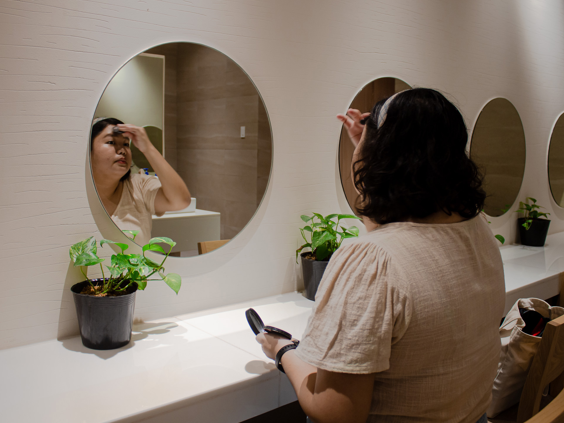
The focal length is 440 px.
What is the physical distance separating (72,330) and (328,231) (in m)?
0.92

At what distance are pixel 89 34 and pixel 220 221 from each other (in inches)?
28.0

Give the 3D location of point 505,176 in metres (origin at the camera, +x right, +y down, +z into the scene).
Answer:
(1.49, -0.23, 2.91)

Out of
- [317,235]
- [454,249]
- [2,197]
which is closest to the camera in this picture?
[454,249]

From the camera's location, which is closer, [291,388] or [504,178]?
[291,388]

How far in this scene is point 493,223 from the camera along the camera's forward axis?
2862 mm

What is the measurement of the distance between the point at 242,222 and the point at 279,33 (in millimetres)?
734

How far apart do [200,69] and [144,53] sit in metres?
0.19

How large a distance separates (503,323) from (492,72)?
69.2 inches

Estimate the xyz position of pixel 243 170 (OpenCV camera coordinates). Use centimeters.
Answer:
(-14, -15, 160)

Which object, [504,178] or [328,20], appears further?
[504,178]

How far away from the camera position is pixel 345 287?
77cm

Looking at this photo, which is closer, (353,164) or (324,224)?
(353,164)

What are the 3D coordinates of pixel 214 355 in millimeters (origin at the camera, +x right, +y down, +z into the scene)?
(-189, 403, 1224)

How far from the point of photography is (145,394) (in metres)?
1.00

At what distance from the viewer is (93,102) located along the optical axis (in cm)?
128

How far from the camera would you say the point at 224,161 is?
1549 mm

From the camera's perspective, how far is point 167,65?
4.61 ft

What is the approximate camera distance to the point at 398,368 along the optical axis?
78cm

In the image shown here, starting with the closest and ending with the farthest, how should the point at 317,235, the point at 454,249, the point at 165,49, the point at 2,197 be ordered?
the point at 454,249, the point at 2,197, the point at 165,49, the point at 317,235

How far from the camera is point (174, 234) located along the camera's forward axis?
1475 millimetres

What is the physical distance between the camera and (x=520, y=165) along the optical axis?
118 inches

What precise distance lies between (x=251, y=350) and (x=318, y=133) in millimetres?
954
